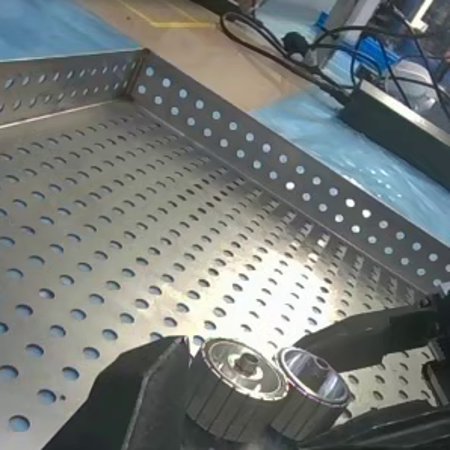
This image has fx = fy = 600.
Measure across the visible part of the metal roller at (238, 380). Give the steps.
True span ≈ 3.5 cm
Opposite edges: (209, 430), (255, 352)
Apparent span = √((255 - 209)² + (430 - 352)²) = 91 px
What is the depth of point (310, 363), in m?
0.247
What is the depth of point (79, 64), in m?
0.351
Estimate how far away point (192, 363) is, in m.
0.217
